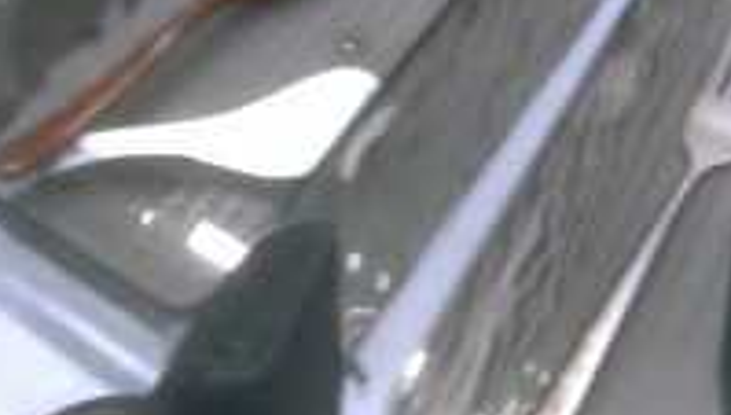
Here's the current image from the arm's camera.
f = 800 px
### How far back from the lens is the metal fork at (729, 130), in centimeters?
25.5 centimeters

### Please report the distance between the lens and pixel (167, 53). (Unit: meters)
0.326 meters

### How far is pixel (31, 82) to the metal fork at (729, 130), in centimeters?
25.7 centimeters

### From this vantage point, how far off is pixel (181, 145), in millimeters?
288 millimeters

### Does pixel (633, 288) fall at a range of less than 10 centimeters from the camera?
No

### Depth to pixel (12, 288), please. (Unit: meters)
0.294 meters

